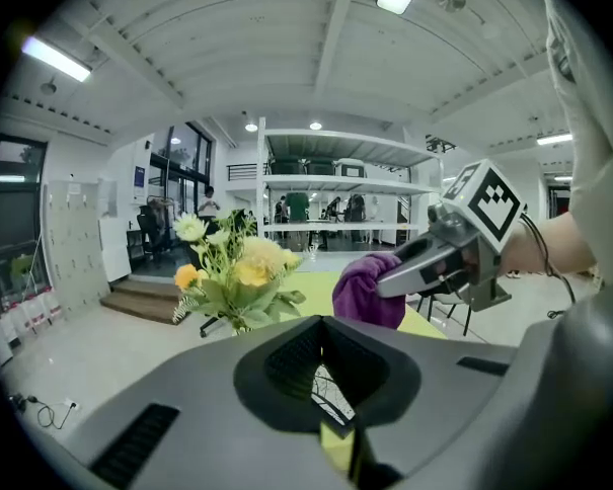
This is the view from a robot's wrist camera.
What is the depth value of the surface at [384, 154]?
roughly 1.50 meters
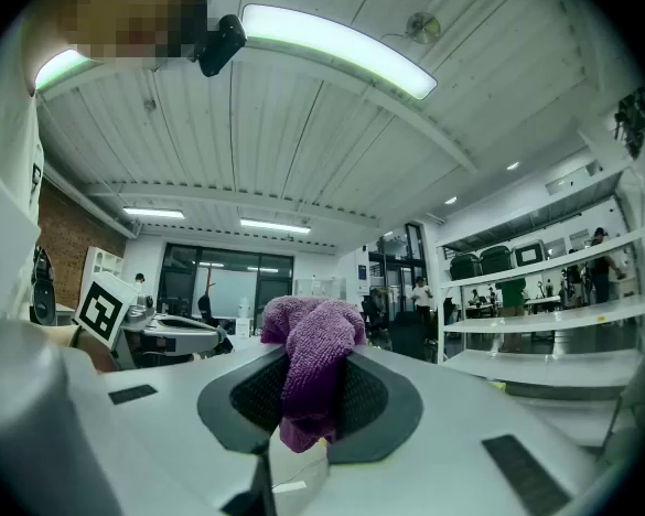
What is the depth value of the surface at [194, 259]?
roughly 3.72 meters
